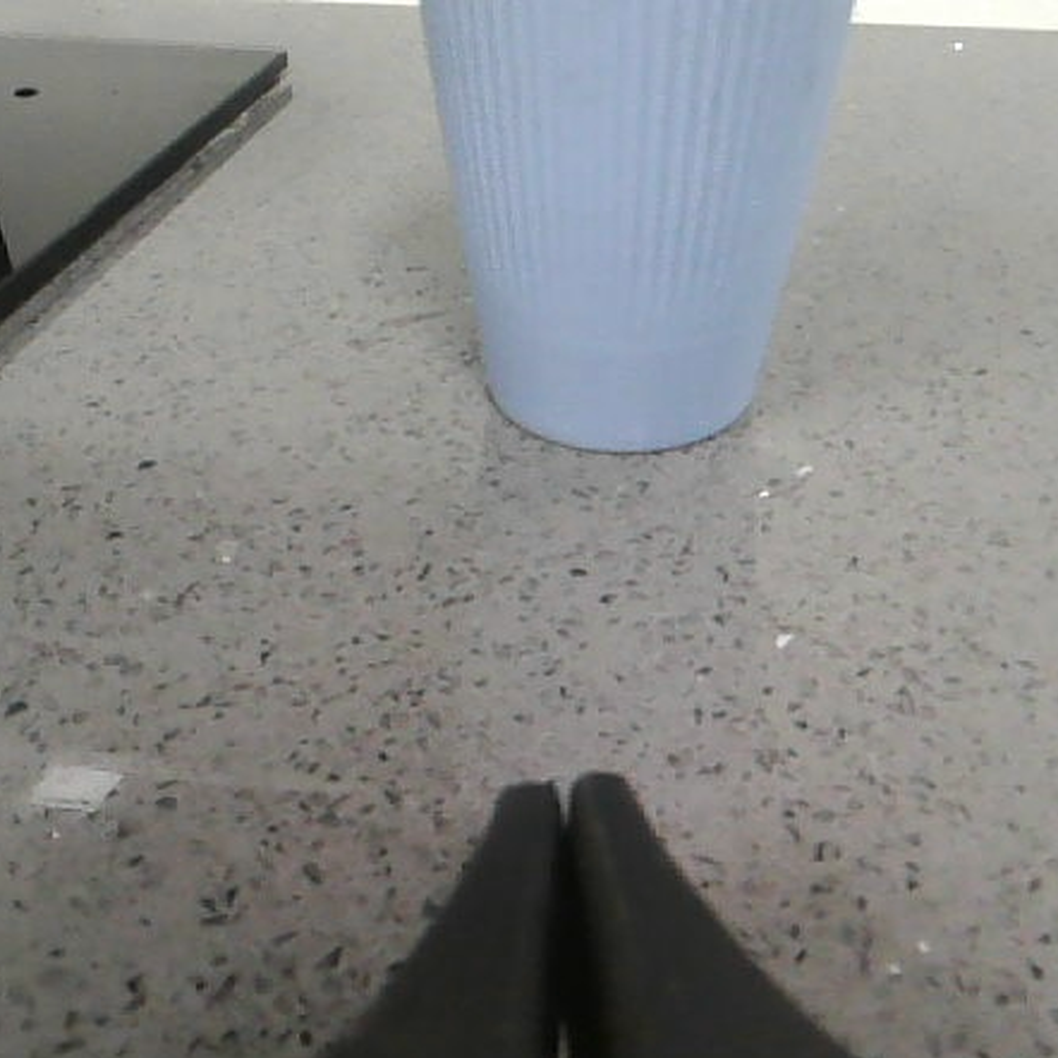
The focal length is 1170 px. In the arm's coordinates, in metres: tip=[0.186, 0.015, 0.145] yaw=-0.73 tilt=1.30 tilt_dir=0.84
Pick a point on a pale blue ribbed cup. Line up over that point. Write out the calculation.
Pale blue ribbed cup: pixel (635, 216)
Spot straight below the gripper: (581, 1038)
Error right in the picture ≈ 0.014 m
Error up in the picture ≈ 0.110 m
Picture right, in the arm's axes = (cos(yaw), sin(yaw)) = (cos(-0.73), sin(-0.73)) = (0.745, -0.667)
Picture up, in the arm's axes = (-sin(yaw), cos(yaw)) = (0.667, 0.745)
Move = error right × picture right + error up × picture up = 0.014 × (0.745, -0.667) + 0.110 × (0.667, 0.745) = (0.084, 0.073) m
Goal = tip + move = (0.186, 0.015) + (0.084, 0.073) = (0.270, 0.088) m
Length of the move = √(0.084² + 0.073²) = 0.111 m
Already lined up (within 0.02 m)? 0.111 ≥ 0.02, so no
